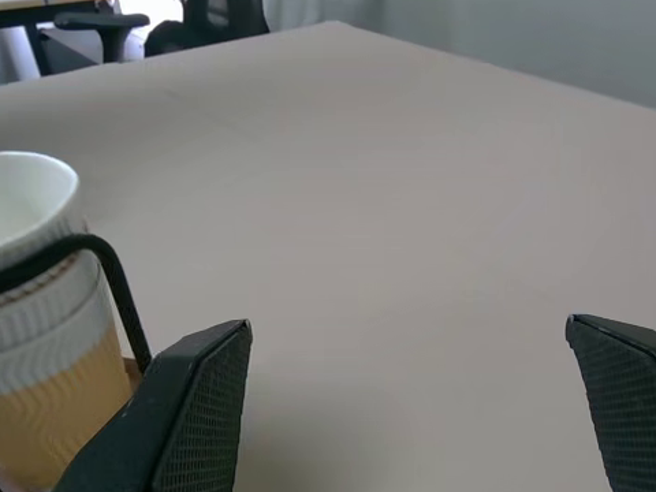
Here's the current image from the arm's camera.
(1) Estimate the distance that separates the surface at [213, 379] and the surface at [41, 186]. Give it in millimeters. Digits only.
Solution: 148
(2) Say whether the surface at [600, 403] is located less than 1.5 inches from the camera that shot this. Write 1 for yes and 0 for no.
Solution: 0
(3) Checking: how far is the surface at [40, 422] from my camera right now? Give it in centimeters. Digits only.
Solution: 19.1
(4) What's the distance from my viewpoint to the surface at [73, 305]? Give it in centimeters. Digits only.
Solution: 18.1
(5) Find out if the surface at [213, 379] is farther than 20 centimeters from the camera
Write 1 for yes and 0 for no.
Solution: 0
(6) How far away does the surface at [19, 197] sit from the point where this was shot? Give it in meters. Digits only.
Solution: 0.198
